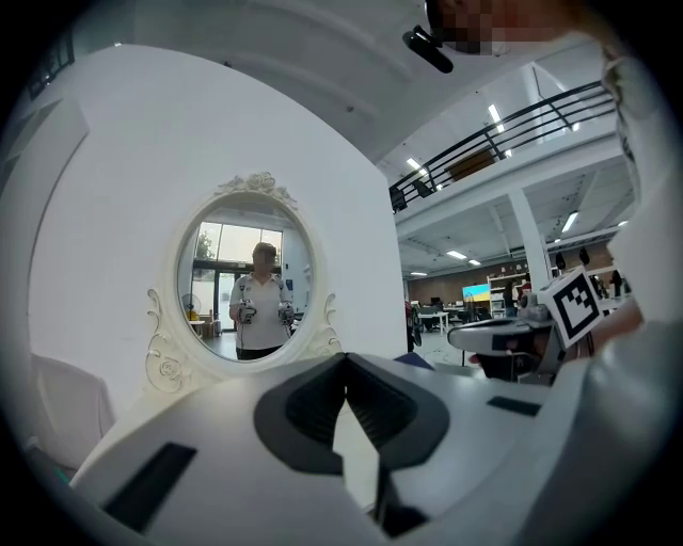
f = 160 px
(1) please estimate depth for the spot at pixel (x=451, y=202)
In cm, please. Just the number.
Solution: 207.2
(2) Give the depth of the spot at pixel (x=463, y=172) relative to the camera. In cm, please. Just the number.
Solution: 200.2
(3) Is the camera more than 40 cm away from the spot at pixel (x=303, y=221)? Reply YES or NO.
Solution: YES.
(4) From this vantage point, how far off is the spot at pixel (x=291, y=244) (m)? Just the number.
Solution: 0.576
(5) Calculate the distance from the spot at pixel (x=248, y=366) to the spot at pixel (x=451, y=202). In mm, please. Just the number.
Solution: 2939
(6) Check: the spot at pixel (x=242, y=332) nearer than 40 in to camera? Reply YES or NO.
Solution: YES.
